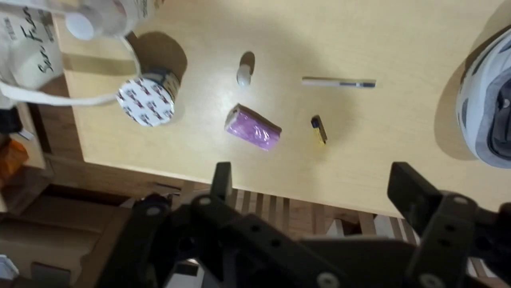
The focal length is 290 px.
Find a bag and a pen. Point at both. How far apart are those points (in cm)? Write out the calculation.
Bag: pixel (32, 52), depth ≈ 58.1 cm
Pen: pixel (338, 83), depth ≈ 56.2 cm
Offset across the image ≈ 60.5 cm
Depth offset = 58.1 - 56.2 = 1.9 cm
Total distance = √(offset across the image² + depth offset²) = √(60.5² + 1.9²) = 60.5 cm
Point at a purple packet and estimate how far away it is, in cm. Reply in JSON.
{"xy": [254, 129], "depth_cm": 62.0}
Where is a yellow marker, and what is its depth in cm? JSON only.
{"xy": [318, 129], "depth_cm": 62.2}
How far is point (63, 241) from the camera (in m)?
1.645
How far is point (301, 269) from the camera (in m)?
0.071
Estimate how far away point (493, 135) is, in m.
0.461
